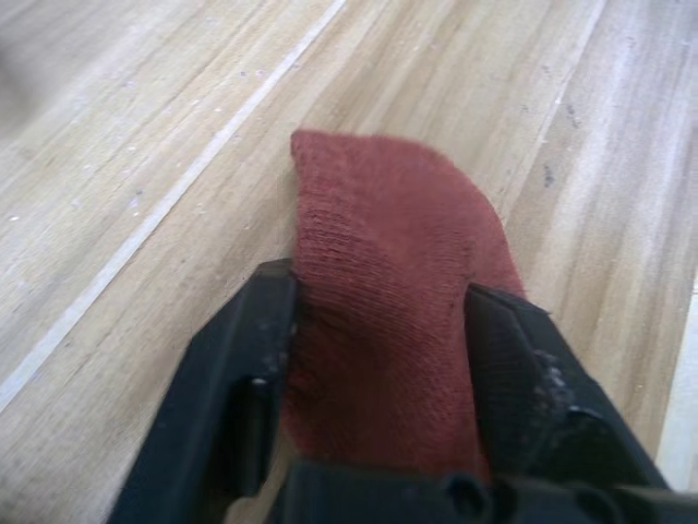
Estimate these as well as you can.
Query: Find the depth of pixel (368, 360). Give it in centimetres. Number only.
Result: 8.5
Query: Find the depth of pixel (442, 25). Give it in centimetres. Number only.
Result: 15.7
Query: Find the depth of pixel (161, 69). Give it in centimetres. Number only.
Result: 13.2
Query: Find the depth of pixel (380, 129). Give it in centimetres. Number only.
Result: 13.6
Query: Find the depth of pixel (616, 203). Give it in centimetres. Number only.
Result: 13.8
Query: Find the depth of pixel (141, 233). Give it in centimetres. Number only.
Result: 11.3
